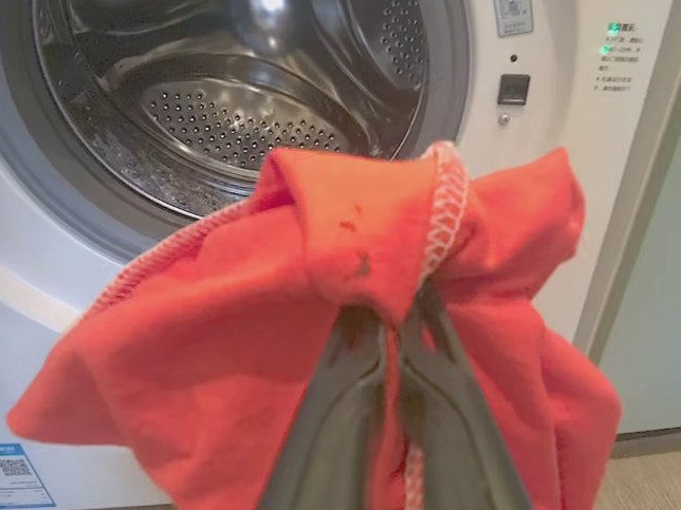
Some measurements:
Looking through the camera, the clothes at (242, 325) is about 11 cm away.
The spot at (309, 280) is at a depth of 10 cm.
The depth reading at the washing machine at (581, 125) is 35 cm.
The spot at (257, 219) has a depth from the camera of 11 cm.
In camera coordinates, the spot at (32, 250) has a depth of 43 cm.
